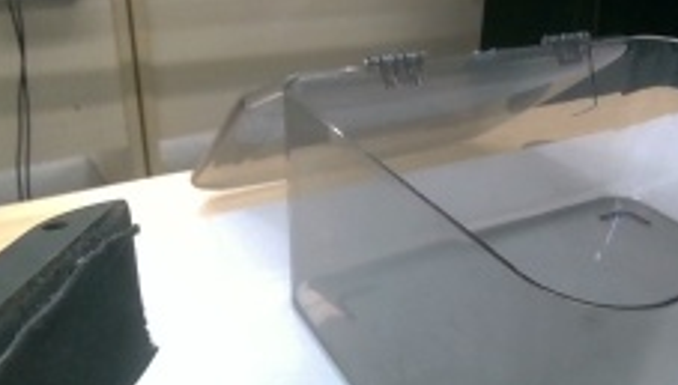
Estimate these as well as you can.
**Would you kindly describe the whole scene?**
A transparent, grey-tinted container with a hinged lid folded back sits on a light-coloured surface. A dark gripper finger shows at the lower left. Behind the table there is a beige background with dark cables on the left and a dark area at the upper right.

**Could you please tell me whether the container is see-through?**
Yes, it is.

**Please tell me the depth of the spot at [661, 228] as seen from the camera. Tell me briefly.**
Maybe 0.352 m.

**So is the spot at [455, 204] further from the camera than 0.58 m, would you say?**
No

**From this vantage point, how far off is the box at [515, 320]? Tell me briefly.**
Roughly 0.148 m.

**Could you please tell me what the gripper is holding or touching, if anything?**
The gripper does not appear to be holding or touching anything.

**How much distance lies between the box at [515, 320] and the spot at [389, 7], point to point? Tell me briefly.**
It comes to 1.598 m.

